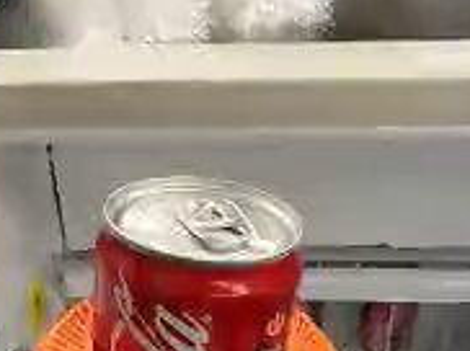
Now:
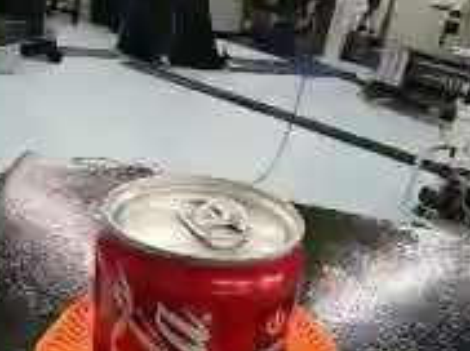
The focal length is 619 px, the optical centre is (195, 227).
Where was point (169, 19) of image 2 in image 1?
out of view
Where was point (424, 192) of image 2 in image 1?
out of view
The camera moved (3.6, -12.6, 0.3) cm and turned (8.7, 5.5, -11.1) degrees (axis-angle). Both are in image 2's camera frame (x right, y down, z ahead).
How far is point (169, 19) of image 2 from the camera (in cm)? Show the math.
Same point in image 1: out of view, so can't triangulate
Depth ≈ 556.4 cm
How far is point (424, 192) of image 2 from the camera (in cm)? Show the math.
Same point in image 1: out of view, so can't triangulate
Depth ≈ 307.9 cm
